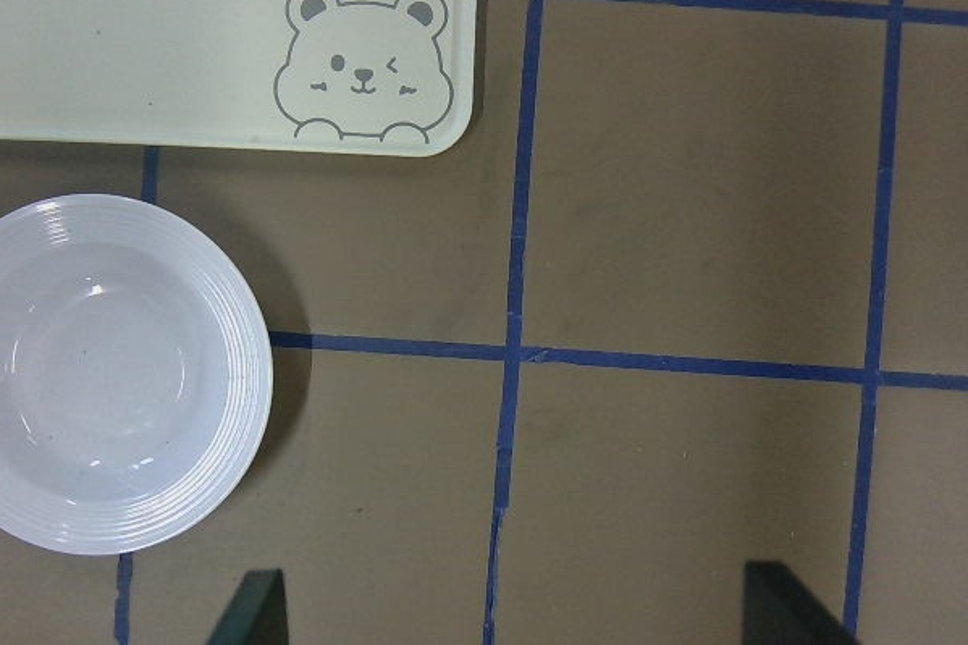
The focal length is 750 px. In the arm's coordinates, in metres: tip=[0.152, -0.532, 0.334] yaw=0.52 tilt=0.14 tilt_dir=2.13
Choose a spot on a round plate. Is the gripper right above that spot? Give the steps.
Round plate: at (96, 372)
Where the gripper would land: (477, 423)
Error right in the image ≈ -0.251 m
Error up in the image ≈ 0.037 m
Image right, in the arm's axes = (cos(yaw), sin(yaw)) = (cos(0.52), sin(0.52)) = (0.868, 0.497)
Image up, in the arm's axes = (-sin(yaw), cos(yaw)) = (-0.497, 0.868)
Move = error right × image right + error up × image up = -0.251 × (0.868, 0.497) + 0.037 × (-0.497, 0.868) = (-0.236, -0.093) m
New position = tip + move = (0.152, -0.532) + (-0.236, -0.093) = (-0.084, -0.625) m
Distance to move = √((-0.236)² + (-0.093)²) = 0.254 m
Lined up (within 0.02 m)? 0.254 ≥ 0.02, so no
